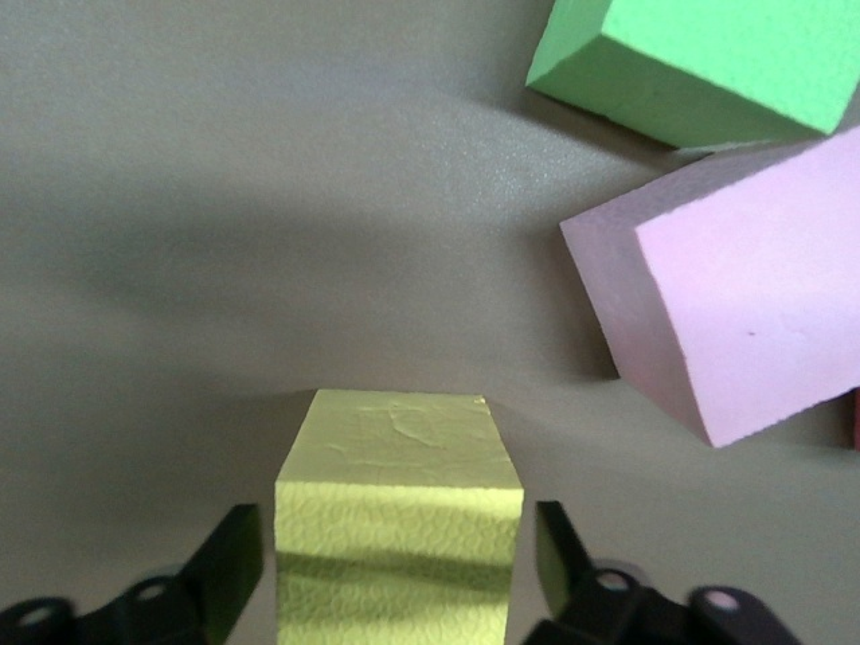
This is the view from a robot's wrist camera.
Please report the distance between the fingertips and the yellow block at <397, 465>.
My estimate: 1.6 in.

